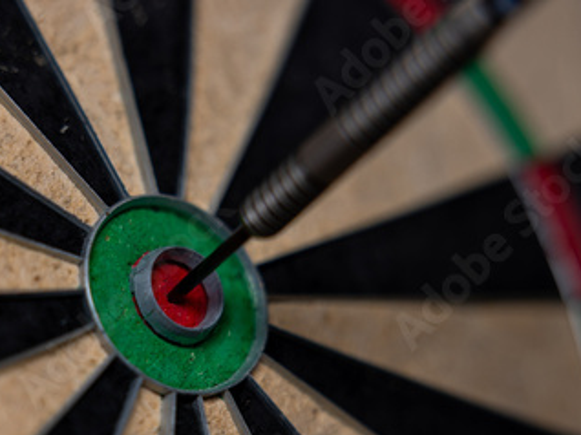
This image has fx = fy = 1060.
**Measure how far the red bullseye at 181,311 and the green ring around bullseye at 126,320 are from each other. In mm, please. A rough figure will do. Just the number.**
9

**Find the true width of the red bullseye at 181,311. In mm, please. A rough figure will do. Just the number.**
15

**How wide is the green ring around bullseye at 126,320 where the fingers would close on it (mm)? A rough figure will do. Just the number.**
31

